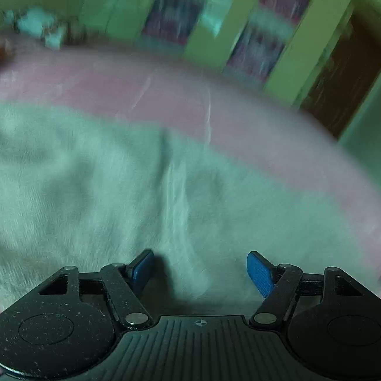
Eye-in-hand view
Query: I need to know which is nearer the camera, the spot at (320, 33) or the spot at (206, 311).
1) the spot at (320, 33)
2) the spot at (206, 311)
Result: 2
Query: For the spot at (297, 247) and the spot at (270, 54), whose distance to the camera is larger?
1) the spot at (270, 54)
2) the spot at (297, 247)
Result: 1
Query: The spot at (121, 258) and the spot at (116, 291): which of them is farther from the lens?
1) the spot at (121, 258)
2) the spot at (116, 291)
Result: 1
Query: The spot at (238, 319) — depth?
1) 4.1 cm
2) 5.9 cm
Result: 2
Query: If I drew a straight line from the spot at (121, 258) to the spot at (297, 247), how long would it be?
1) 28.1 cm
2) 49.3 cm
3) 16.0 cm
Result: 3
